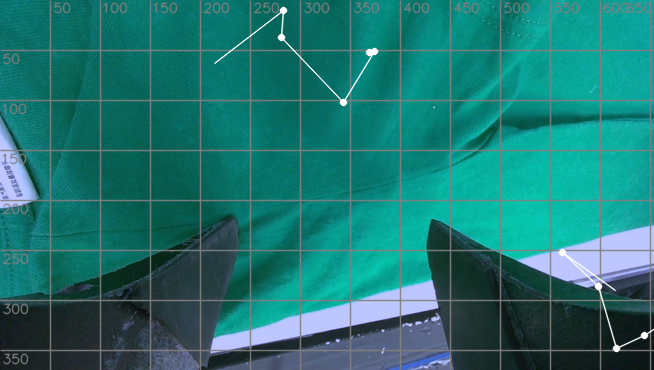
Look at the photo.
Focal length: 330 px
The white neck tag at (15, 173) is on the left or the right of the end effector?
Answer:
Left
